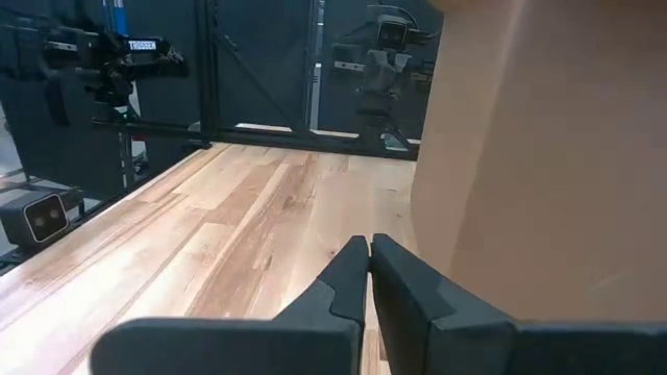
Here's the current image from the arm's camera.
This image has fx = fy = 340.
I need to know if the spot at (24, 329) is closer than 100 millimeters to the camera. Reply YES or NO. NO
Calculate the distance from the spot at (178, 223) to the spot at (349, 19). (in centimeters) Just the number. 54.1
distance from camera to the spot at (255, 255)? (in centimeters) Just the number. 38.4
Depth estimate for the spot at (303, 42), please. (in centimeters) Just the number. 74.3
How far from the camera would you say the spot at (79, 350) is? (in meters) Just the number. 0.256
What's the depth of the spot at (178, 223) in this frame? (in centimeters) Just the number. 43.7
